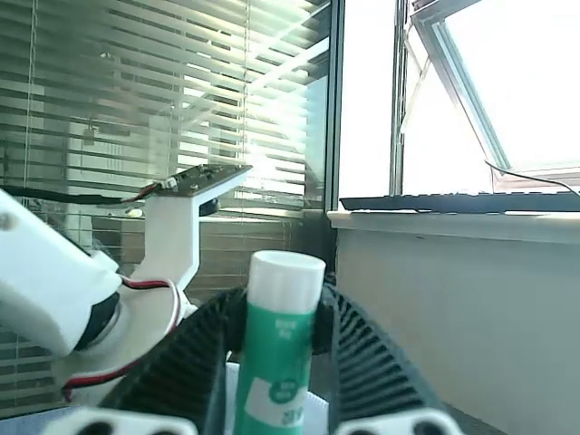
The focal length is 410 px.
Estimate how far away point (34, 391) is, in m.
0.57
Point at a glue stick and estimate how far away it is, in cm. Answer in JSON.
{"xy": [276, 354], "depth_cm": 11.4}
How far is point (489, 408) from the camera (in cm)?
54.9
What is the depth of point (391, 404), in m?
0.08
